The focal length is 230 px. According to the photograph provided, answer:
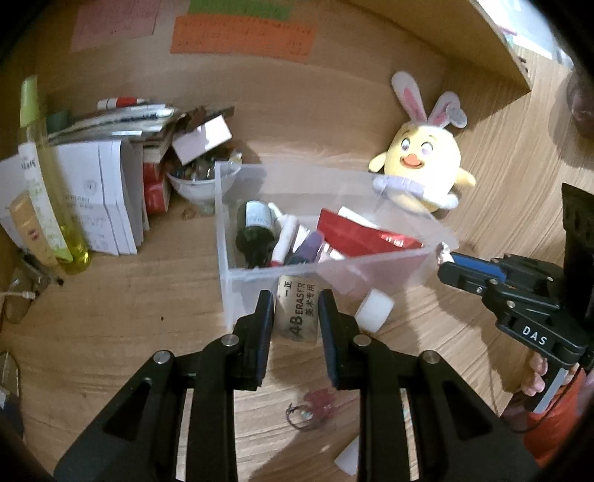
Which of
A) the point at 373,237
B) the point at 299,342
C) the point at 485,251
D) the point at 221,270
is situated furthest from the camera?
the point at 485,251

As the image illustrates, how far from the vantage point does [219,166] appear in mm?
234

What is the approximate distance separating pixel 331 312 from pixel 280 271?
0.056 meters

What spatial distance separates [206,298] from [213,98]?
27.7 centimetres

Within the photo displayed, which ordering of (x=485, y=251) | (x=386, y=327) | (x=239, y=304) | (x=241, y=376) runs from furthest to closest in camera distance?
(x=485, y=251) → (x=386, y=327) → (x=239, y=304) → (x=241, y=376)

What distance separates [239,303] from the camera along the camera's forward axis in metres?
0.159

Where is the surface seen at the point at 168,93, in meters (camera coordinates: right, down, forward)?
(-0.185, -0.211, 0.239)

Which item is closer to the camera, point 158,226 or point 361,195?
point 158,226

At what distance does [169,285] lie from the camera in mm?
200

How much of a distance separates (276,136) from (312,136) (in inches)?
2.69

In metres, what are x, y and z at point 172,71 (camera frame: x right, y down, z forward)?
(-0.175, -0.238, 0.219)

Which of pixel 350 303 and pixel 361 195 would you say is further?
pixel 361 195

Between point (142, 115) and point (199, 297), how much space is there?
20.1cm

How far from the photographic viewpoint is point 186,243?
0.810 ft

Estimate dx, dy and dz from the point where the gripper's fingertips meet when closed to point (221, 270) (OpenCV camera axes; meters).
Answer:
(-0.047, -0.017, 0.004)

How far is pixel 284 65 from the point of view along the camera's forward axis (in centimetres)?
27.2

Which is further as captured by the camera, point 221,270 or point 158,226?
point 158,226

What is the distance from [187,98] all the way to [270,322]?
0.324 meters

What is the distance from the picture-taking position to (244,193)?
274mm

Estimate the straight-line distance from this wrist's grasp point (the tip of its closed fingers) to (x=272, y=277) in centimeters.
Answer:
2.4

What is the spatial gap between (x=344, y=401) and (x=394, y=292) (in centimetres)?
14.6

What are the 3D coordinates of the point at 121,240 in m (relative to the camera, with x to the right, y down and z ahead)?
(-0.192, 0.000, 0.195)

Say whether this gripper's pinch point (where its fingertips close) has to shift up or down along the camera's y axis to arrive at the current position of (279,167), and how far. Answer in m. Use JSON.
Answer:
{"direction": "up", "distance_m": 0.123}

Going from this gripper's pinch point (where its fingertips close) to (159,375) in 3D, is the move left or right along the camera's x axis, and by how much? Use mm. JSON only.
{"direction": "left", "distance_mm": 43}

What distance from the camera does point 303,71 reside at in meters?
0.288

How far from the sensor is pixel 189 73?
0.762 ft

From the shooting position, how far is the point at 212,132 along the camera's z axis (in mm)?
248
